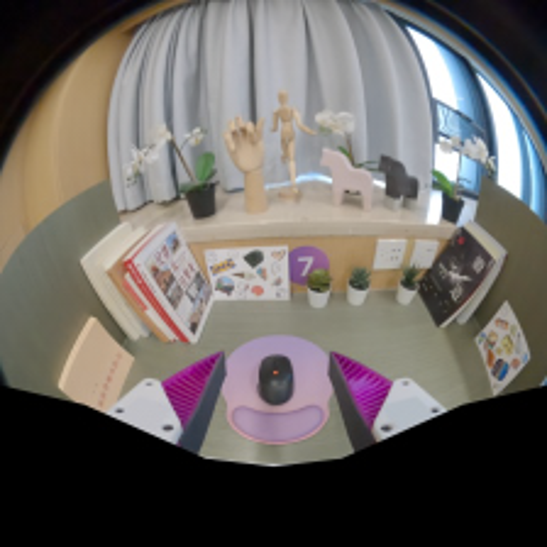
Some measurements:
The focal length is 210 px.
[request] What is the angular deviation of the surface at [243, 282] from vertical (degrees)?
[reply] 11
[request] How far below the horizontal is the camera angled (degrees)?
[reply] 37
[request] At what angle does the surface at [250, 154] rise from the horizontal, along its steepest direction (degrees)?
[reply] 82
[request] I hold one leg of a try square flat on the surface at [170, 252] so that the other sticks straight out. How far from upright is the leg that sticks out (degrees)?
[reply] 77
